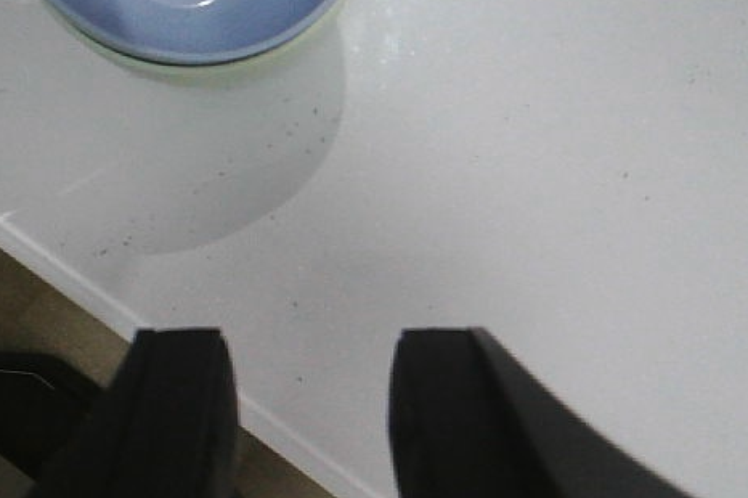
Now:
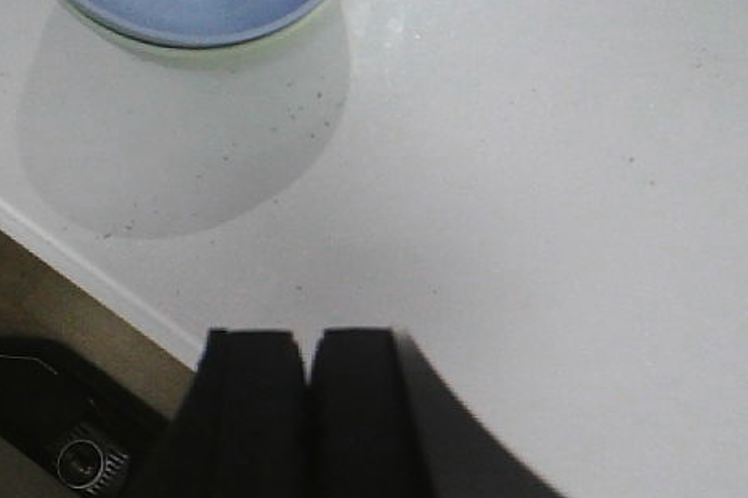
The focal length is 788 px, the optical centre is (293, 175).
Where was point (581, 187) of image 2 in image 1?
[576, 202]
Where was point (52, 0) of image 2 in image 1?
[49, 17]
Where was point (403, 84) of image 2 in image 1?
[399, 100]
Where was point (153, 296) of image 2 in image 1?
[149, 312]
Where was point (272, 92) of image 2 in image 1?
[268, 108]
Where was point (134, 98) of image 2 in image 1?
[130, 114]
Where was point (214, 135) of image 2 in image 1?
[210, 151]
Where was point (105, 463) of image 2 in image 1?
hidden
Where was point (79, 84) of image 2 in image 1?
[76, 100]
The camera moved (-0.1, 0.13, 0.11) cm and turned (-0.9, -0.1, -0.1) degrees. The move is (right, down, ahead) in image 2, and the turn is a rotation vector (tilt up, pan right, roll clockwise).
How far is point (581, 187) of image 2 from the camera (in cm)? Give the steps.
In image 1: (576, 202)
Lens distortion: small
With the camera's turn undone = (576, 202) rotated by (0.9, 0.1, 0.1) degrees = (577, 190)
Parallax in x = 577 - 581 = -4 px, too small to triangulate
Estimated depth: about 32.7 cm
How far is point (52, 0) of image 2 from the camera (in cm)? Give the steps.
In image 1: (49, 17)
Lens distortion: small
With the camera's turn undone = (49, 17) rotated by (0.9, 0.1, 0.1) degrees = (50, 4)
Parallax in y = 4 - 0 = 4 px, too small to triangulate
Estimated depth: about 35.2 cm
